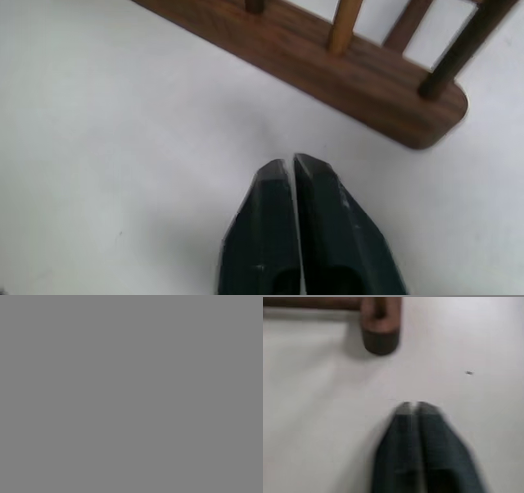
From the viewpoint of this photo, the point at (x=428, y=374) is 113 millimetres away.
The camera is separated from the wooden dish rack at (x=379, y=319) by 104 millimetres.
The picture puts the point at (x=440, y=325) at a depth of 128 millimetres.
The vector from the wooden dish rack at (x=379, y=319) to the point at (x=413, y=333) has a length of 30 millimetres.
